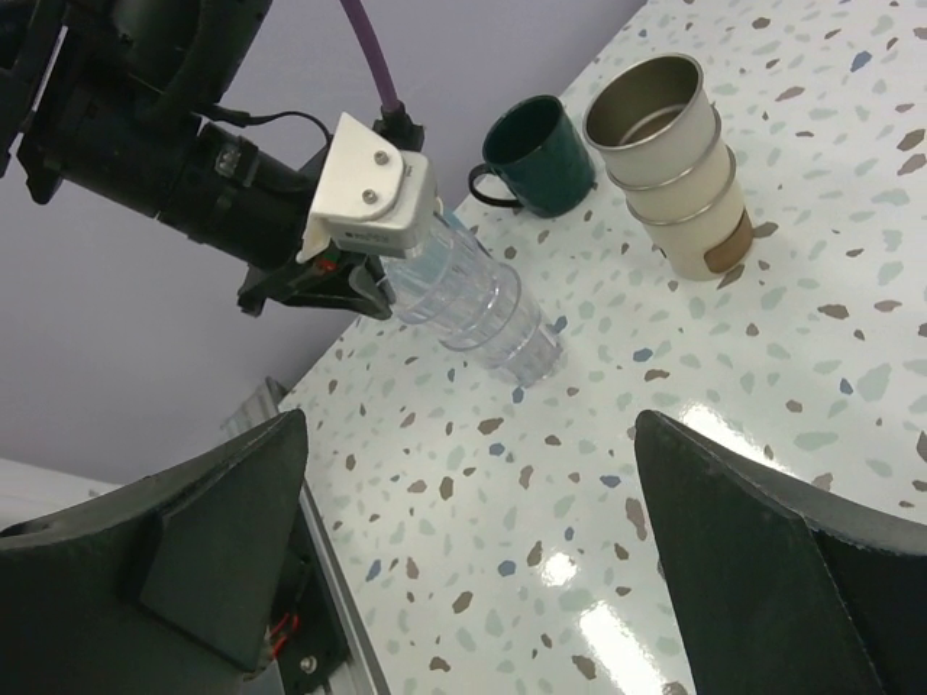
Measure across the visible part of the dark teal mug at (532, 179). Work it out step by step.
True size ≈ 11.1 cm
Edge pixels: (502, 118), (551, 216)
Apparent size = sqrt((551 - 502)^2 + (216 - 118)^2) = 110 px
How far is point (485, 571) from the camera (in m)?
0.44
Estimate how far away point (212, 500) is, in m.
0.10
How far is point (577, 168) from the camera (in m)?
0.55
